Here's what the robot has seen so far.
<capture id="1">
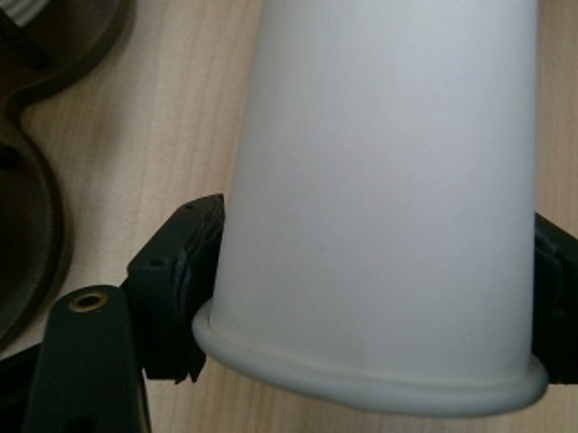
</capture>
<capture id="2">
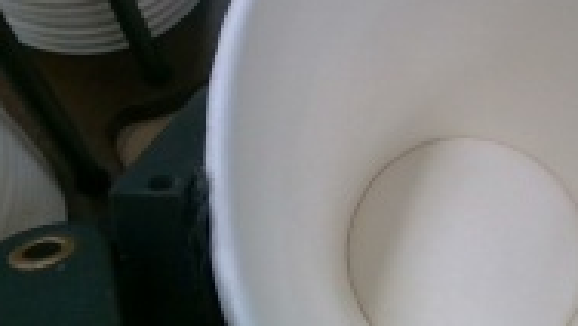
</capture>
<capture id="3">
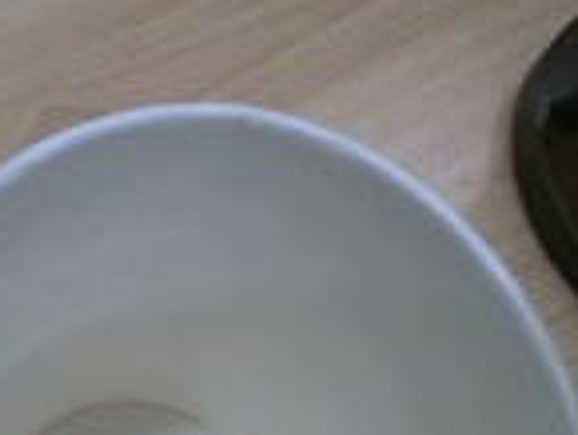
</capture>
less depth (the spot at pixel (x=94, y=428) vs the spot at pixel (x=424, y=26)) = the spot at pixel (x=94, y=428)
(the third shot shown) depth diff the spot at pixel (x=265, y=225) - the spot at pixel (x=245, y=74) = -101 mm
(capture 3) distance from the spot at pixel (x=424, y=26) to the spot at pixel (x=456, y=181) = 47 mm
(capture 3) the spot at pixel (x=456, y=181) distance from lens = 217 mm
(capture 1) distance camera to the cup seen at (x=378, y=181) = 56 mm
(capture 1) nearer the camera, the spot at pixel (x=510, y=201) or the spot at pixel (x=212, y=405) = the spot at pixel (x=510, y=201)
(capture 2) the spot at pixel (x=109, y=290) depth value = 65 mm
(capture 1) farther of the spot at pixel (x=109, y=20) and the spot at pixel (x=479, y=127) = the spot at pixel (x=109, y=20)
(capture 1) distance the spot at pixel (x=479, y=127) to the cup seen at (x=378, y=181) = 19 mm
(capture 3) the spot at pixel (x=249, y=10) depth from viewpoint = 225 mm
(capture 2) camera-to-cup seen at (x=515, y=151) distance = 133 mm
